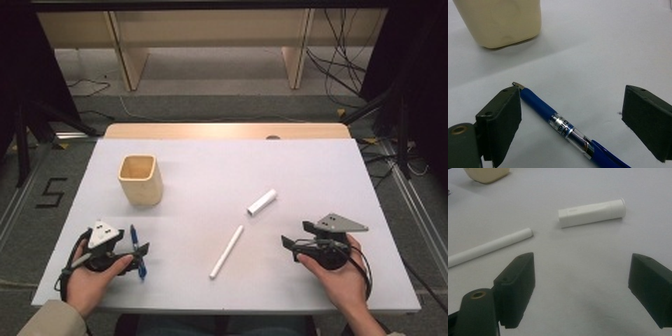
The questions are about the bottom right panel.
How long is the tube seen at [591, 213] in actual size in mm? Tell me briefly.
It measures roughly 88 mm.
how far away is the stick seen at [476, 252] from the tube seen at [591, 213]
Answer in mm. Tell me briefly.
My estimate is 158 mm.
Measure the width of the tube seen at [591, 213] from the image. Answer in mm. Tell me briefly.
I'd put it at 24 mm.
